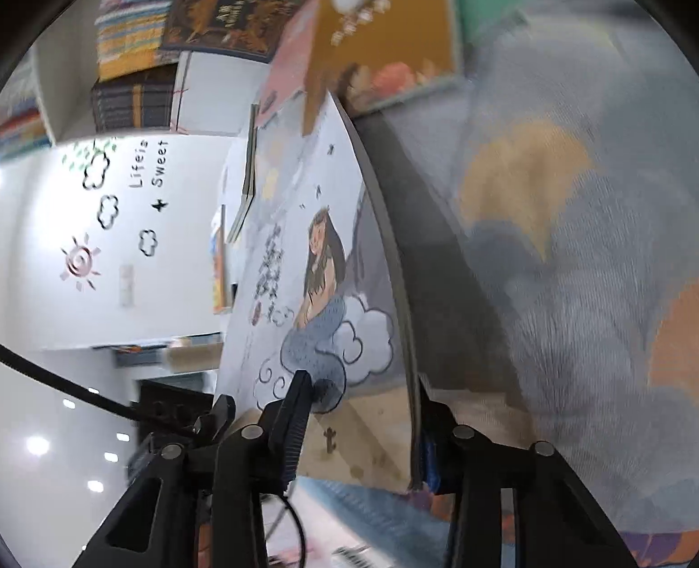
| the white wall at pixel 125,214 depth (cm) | 131.7 |
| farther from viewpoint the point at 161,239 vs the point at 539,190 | point at 161,239 |
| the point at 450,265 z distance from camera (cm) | 10.8 |
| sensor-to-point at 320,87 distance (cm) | 17.6 |
